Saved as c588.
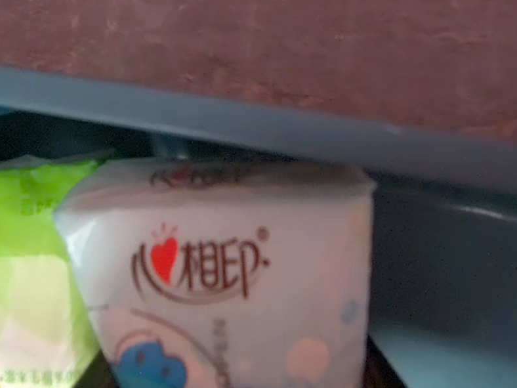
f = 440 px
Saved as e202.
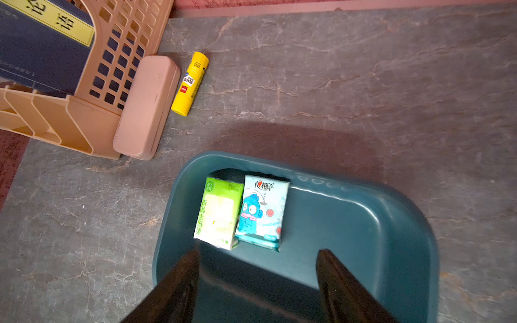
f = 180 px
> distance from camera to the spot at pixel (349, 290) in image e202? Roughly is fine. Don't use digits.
seven centimetres
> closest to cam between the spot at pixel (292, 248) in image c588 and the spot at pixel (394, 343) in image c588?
the spot at pixel (292, 248) in image c588
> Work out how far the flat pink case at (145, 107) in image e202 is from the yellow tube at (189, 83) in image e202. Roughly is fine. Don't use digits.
eight centimetres
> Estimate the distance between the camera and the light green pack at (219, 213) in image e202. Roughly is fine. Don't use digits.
twenty-two centimetres
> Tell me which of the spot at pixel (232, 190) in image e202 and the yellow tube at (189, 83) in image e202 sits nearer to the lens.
the spot at pixel (232, 190) in image e202
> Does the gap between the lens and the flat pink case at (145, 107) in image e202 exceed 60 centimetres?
no
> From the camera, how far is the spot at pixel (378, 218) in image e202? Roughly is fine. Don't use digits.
twenty centimetres
